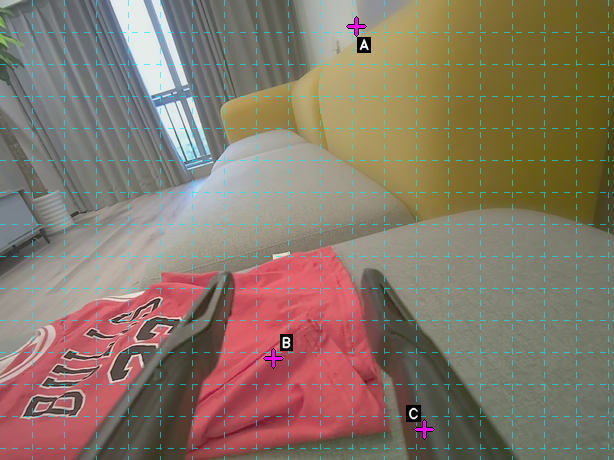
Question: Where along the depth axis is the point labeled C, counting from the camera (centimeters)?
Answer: It's about 5.9cm away.

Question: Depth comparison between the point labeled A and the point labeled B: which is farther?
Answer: The more distant is the point labeled A.

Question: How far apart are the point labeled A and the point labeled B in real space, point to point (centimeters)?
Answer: approx 185.8cm

